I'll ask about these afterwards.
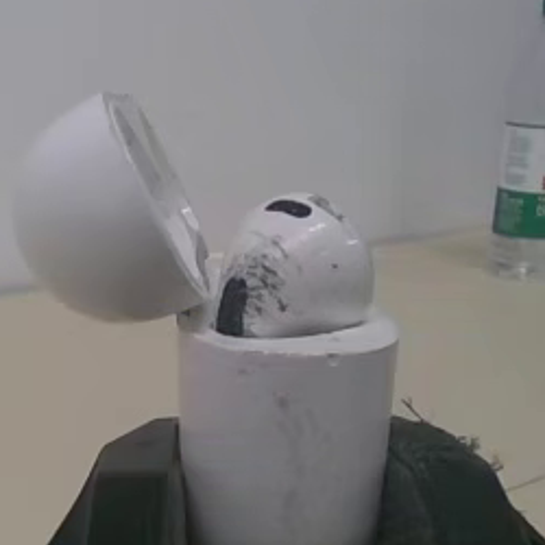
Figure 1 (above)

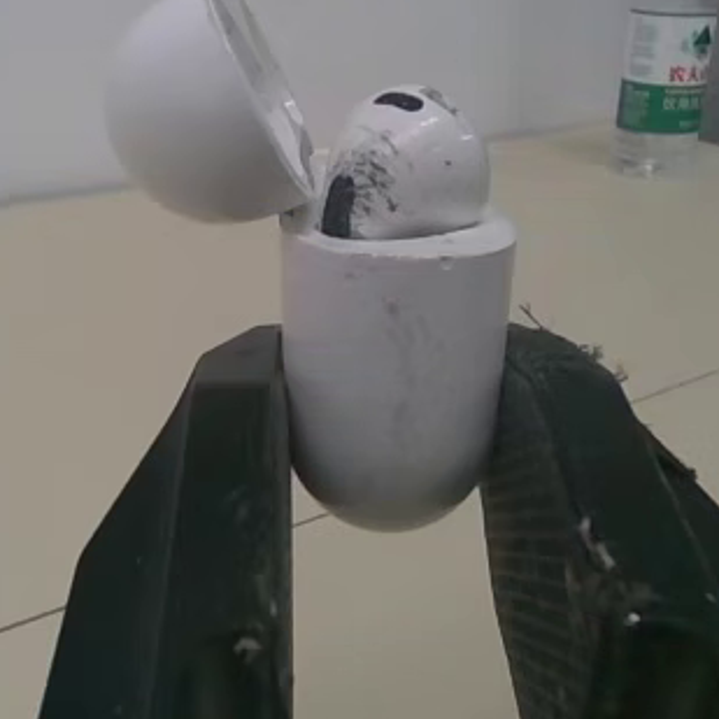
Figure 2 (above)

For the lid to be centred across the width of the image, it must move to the right.
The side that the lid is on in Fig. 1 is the left.
